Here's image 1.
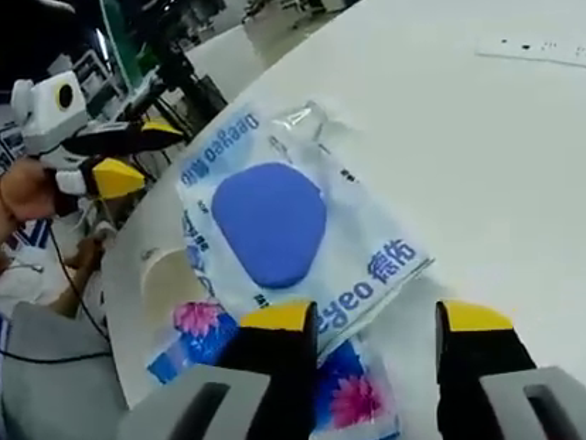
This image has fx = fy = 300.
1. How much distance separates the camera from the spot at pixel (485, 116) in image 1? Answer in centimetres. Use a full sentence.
Measured from the camera, the spot at pixel (485, 116) in image 1 is 20.5 cm away.
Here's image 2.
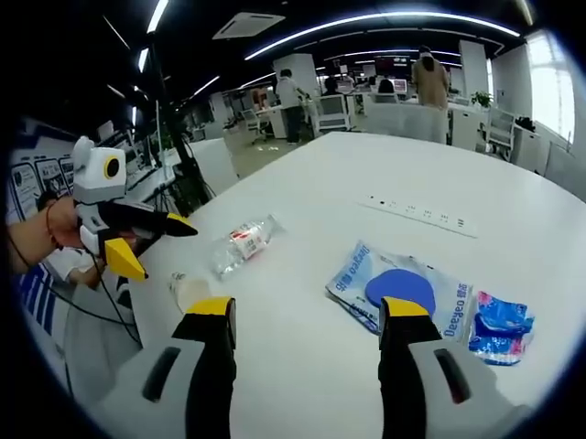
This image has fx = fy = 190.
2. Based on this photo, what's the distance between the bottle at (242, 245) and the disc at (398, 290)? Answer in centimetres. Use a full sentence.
The estimated distance from the disc at (398, 290) to the bottle at (242, 245) is 27.6 cm.
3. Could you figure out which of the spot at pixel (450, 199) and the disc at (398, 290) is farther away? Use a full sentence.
Of the spot at pixel (450, 199) and the disc at (398, 290), the more remote from the camera is the spot at pixel (450, 199).
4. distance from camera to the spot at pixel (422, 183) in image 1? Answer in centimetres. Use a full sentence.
The depth of the spot at pixel (422, 183) in image 1 is 20.9 cm.
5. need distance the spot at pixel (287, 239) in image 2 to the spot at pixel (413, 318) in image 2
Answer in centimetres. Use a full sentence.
Taking depth into account, the spot at pixel (287, 239) in image 2 and the spot at pixel (413, 318) in image 2 are 33.9 cm apart.
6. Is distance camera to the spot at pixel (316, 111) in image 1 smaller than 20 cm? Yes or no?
No.
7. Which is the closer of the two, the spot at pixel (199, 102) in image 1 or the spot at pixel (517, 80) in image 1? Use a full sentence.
In the comparison between the spot at pixel (199, 102) in image 1 and the spot at pixel (517, 80) in image 1, the closer to the camera is the spot at pixel (517, 80) in image 1.
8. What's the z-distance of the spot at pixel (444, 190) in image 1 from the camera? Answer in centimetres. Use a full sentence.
The estimated depth of the spot at pixel (444, 190) in image 1 from the camera is 19.3 cm.
